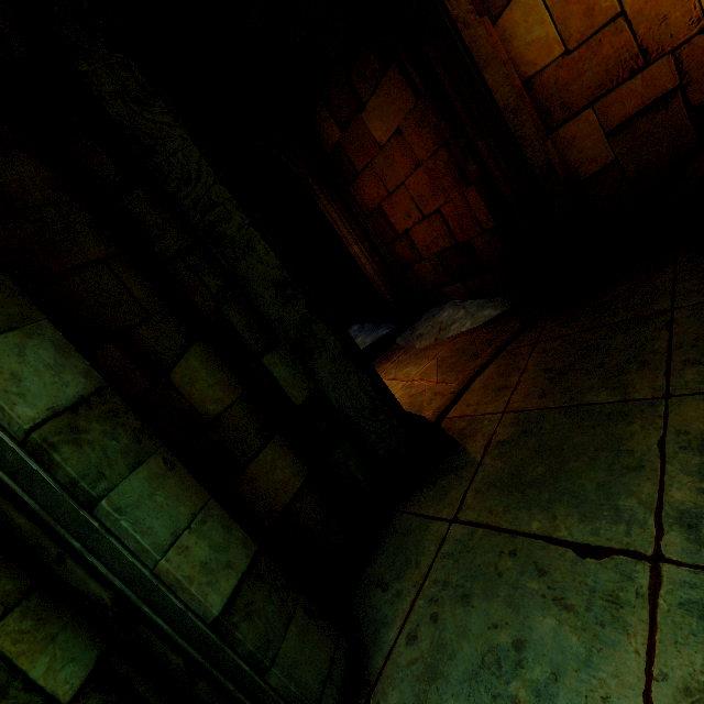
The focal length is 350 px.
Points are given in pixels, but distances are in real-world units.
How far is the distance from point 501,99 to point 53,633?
5124 millimetres

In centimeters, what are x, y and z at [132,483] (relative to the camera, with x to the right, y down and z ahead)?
(-94, 56, 150)

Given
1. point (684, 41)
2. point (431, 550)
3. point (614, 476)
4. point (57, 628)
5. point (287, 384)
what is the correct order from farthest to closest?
1. point (684, 41)
2. point (287, 384)
3. point (431, 550)
4. point (614, 476)
5. point (57, 628)

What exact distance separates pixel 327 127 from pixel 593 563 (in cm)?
674

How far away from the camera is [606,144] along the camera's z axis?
156 inches

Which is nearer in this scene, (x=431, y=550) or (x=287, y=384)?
(x=431, y=550)

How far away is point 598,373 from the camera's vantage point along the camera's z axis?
9.15ft

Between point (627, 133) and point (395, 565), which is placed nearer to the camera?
point (395, 565)

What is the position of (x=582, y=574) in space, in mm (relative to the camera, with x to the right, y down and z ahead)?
(1108, 1071, 1692)

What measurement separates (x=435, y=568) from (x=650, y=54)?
5.34 metres

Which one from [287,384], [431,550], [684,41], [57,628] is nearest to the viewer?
[57,628]

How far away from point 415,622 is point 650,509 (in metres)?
1.37

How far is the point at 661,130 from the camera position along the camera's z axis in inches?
152

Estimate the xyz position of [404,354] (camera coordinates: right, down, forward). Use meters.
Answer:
(0.95, 0.05, 6.37)

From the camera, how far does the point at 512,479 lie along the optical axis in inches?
95.8

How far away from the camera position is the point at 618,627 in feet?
4.77

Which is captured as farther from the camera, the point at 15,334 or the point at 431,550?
the point at 431,550

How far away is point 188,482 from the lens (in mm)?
1687

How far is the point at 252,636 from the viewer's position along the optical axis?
63.3 inches

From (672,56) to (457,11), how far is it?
2302mm

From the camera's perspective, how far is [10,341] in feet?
4.55

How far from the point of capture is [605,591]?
158cm

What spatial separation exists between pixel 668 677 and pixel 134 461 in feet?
7.26
